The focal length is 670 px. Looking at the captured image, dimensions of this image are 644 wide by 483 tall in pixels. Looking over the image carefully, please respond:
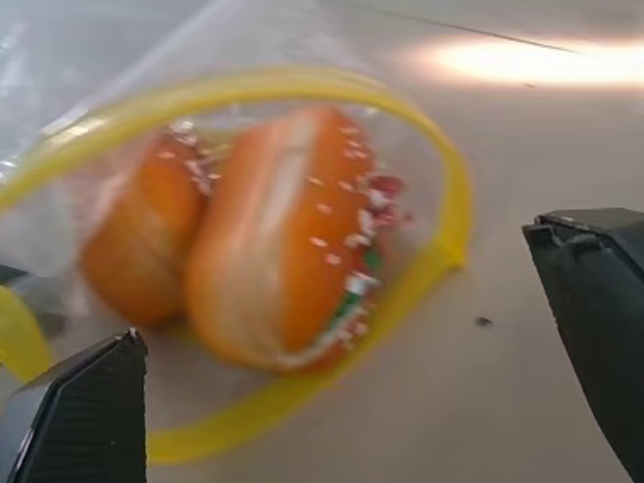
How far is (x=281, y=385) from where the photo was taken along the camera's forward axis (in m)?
0.18

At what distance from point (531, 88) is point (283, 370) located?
0.449 feet

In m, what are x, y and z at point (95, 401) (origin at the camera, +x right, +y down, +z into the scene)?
(-0.030, 0.021, 0.085)

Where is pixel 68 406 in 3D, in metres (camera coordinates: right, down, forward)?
(-0.031, 0.020, 0.078)

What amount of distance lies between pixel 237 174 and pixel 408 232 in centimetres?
5.8

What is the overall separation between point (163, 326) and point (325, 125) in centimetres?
7.5

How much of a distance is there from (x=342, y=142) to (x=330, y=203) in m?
0.02

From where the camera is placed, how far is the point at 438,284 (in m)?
0.19

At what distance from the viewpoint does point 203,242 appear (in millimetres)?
168

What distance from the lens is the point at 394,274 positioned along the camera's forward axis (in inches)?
7.77

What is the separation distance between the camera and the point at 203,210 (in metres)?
0.18

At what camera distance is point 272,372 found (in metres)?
0.18

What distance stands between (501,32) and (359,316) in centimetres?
14.7

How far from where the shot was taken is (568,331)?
91 mm

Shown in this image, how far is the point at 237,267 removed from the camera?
0.520 ft

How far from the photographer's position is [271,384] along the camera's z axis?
0.18 metres

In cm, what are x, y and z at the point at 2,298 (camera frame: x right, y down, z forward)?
(-6.3, 1.1, 12.8)
